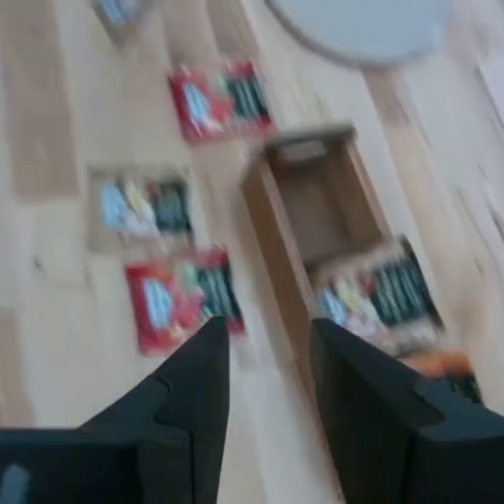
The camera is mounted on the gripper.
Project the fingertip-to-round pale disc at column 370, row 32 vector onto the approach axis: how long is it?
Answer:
Roughly 37.6 centimetres.
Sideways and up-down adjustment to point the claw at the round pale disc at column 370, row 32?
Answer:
Jog 12.3 centimetres to the right and 10.3 centimetres up.
